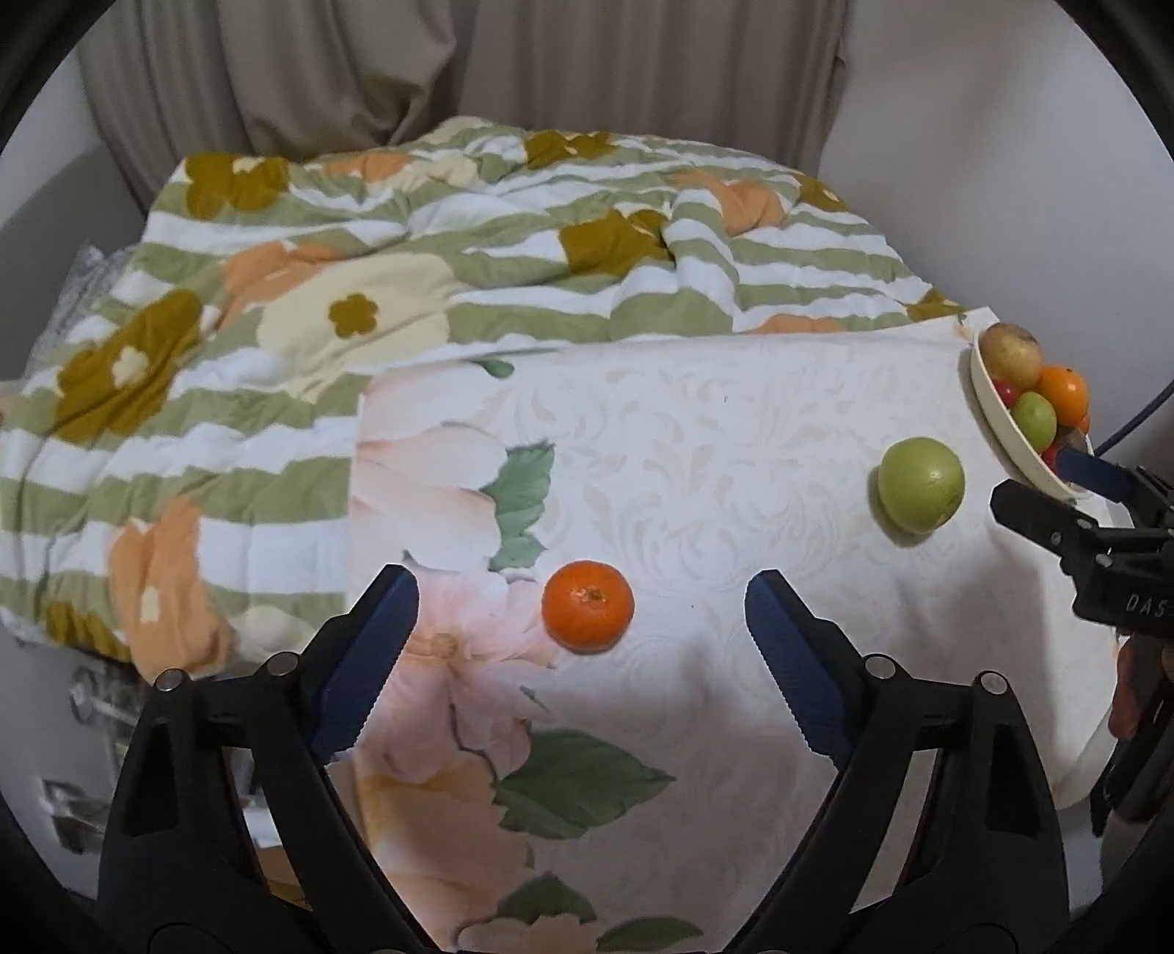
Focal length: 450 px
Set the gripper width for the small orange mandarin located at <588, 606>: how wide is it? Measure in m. I'd put it at 0.036 meters.
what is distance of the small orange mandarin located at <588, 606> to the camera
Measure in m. The camera is 0.159 meters from the small orange mandarin located at <588, 606>.
